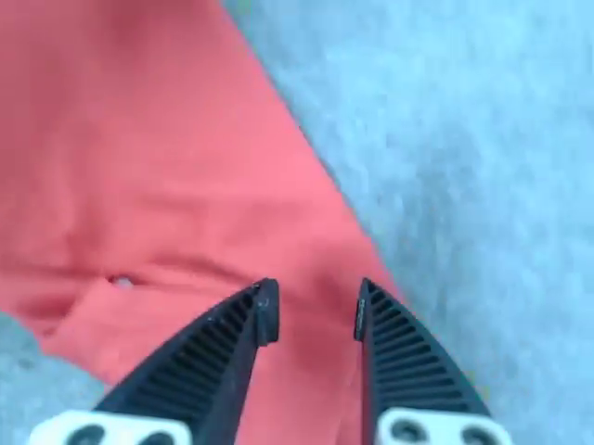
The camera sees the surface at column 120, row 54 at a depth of 17.8 cm.
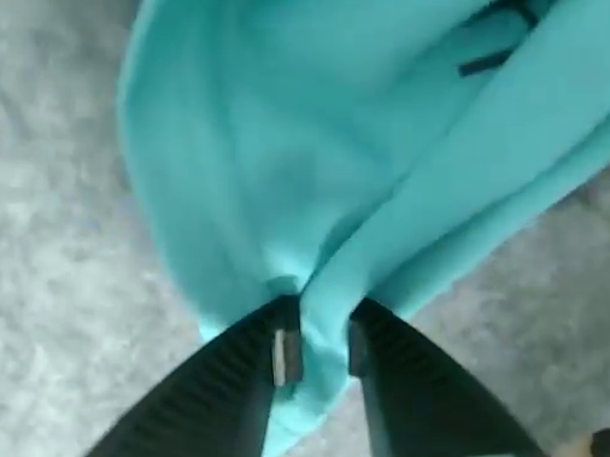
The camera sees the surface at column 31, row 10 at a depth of 9.3 cm.
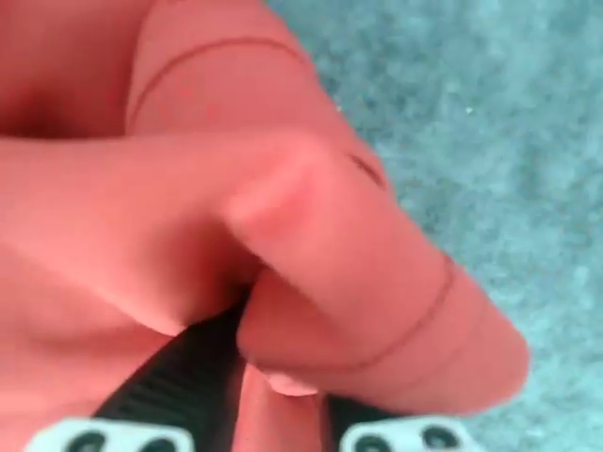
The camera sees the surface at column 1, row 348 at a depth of 11.8 cm.
